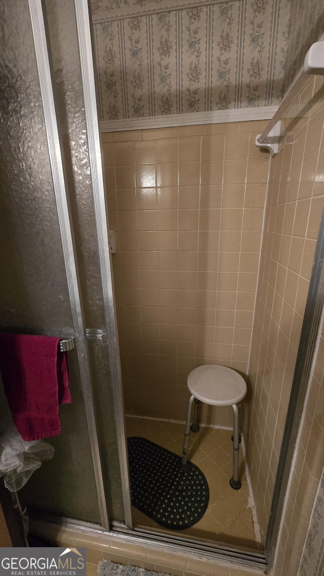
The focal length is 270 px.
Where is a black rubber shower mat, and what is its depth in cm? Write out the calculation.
Location: (166, 485)
Endpoints: (127, 438), (197, 521)
Apparent size = √((197 − 127)² + (521 − 438)²) = 109 px
Actual size ≈ 51.4 cm
Depth = focal length × actual size ÷ apparent size = 270 × 51.4 ÷ 109 = 127.3 cm
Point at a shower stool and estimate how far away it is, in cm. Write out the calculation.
Location: (215, 395)
Endpoints: (211, 364), (235, 490)
Apparent size = √((235 − 211)² + (490 − 364)²) = 128 px
Actual size ≈ 61.0 cm
Depth = focal length × actual size ÷ apparent size = 270 × 61.0 ÷ 128 = 128.7 cm
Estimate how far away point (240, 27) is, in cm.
111.5
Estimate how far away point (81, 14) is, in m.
0.662
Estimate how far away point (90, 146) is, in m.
0.727
